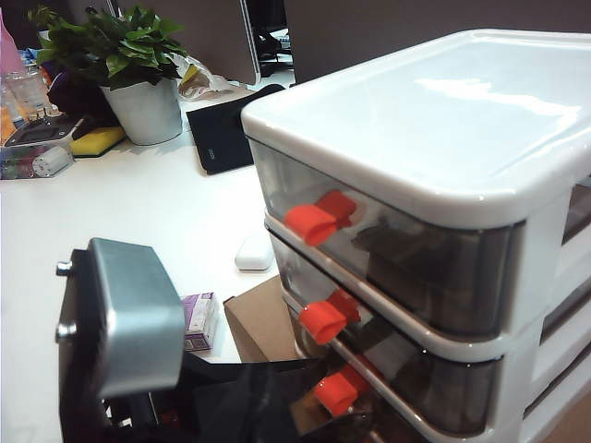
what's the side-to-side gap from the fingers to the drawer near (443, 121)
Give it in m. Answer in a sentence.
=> In the left-right direction, the drawer near (443, 121) is displaced from the claw by 0.057 m to the right.
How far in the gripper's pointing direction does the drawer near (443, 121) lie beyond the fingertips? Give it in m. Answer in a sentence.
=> The forward offset of the drawer near (443, 121) from the gripper's fingertips along the tool axis is 0.082 m.
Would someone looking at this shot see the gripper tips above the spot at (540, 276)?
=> No.
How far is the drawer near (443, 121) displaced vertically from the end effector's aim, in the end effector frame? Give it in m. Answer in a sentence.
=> In the end effector frame, the vertical misalignment between the approach axis and the drawer near (443, 121) is 0.034 m up.
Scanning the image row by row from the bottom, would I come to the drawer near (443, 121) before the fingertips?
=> No.
